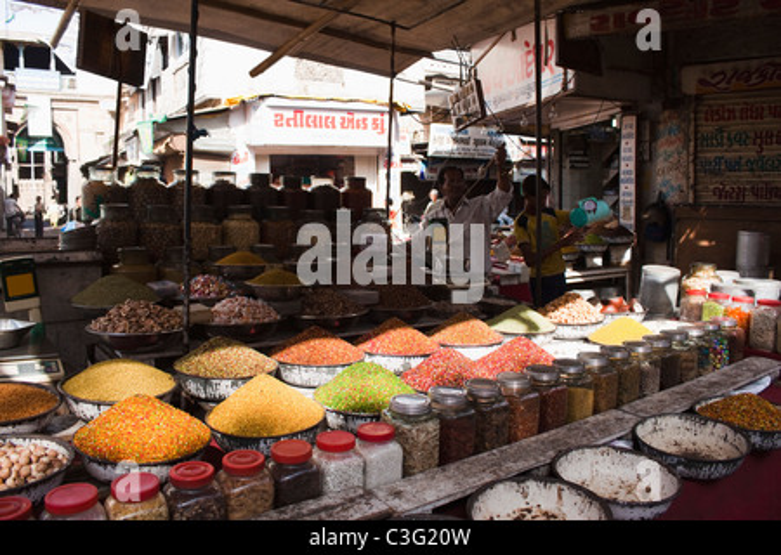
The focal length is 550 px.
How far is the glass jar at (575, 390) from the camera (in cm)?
177.3
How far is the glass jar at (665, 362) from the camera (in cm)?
213.3
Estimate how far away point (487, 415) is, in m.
1.521
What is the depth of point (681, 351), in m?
2.213
